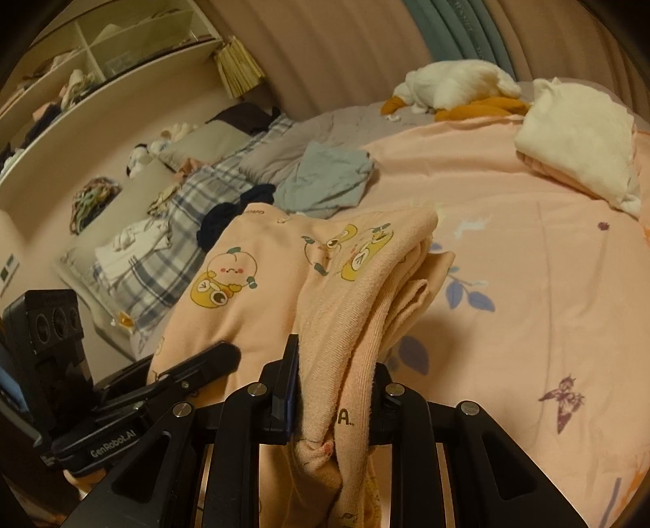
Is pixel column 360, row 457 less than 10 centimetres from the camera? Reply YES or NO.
YES
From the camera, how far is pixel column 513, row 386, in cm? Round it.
Around 17 centimetres
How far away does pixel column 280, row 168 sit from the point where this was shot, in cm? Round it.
Around 83 centimetres
